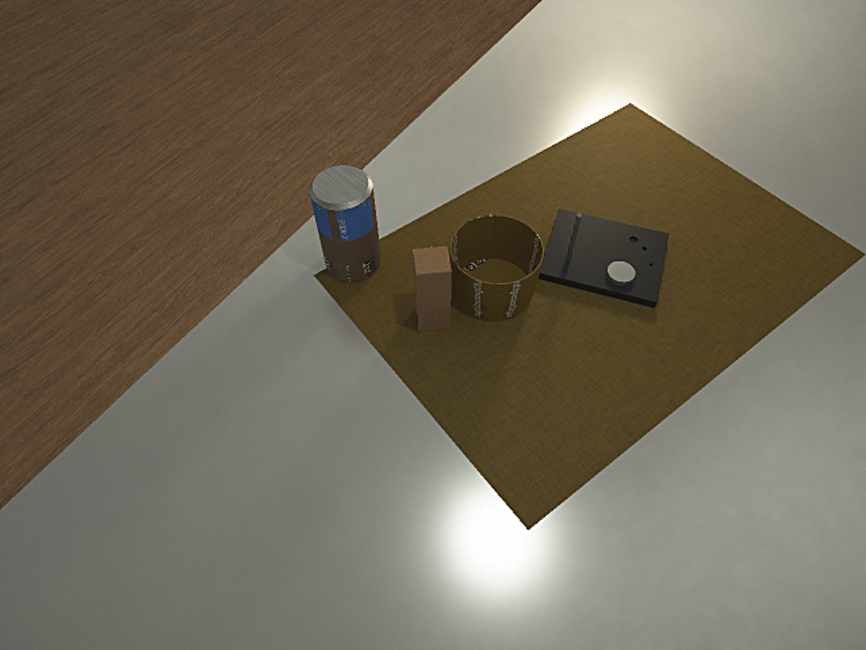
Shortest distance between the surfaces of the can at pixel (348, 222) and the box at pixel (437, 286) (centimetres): 6.7 centimeters
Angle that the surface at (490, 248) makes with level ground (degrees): 85°
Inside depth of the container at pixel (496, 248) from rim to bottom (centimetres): 6.7 centimeters
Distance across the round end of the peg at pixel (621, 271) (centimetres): 3.1 centimeters
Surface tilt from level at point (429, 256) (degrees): 0°
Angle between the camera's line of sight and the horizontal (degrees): 55°
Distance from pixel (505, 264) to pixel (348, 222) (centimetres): 19.8 centimeters
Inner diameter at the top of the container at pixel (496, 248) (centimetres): 9.6 centimeters
